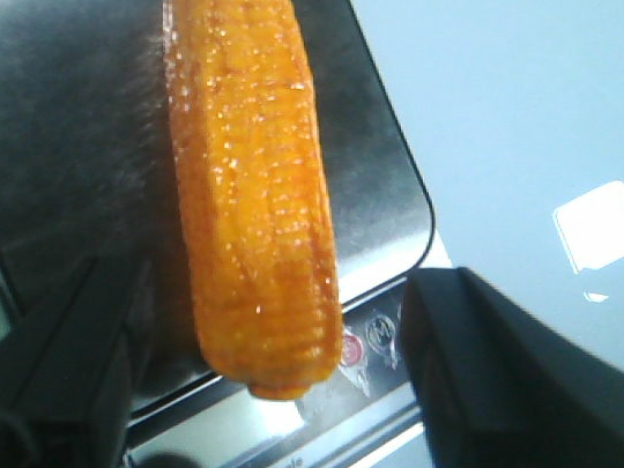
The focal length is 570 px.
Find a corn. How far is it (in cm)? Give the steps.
Location: (255, 216)
Edges: (175, 167), (319, 148)
Size in the image = √((319 − 175)² + (167 − 148)²) = 145 px
Actual size ≈ 4.0 cm
Distance from the camera = focal length × actual size ÷ size in the image = 570 × 4.0 ÷ 145 = 15.7 cm
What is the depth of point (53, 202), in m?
0.166
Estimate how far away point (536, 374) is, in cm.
7.7
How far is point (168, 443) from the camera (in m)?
0.179
